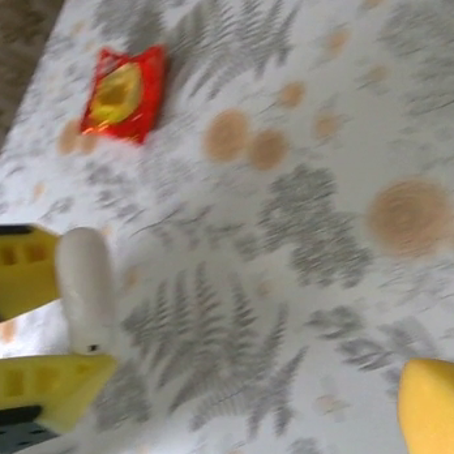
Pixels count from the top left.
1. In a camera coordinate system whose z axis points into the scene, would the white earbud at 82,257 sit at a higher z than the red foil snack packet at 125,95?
No
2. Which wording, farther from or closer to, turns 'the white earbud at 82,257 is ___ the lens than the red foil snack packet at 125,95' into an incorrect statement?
Farther from
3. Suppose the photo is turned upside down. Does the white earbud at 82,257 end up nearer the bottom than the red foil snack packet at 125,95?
No
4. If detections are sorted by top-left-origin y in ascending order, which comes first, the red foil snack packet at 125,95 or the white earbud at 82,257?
The red foil snack packet
